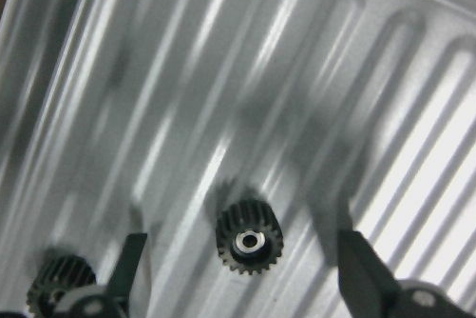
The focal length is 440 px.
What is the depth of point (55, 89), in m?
0.143
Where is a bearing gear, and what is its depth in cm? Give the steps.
Position in the image: (249, 233)
Endpoints: (245, 200), (253, 272)
Apparent size = sqrt((253 - 245)^2 + (272 - 200)^2) = 72 px
True size ≈ 2.3 cm
Distance = focal length * true size / apparent size = 440 * 2.3 / 72 = 14.1 cm
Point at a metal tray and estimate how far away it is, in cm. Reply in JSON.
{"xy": [287, 33], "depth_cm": 13.6}
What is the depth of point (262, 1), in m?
0.134
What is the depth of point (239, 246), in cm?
14.6
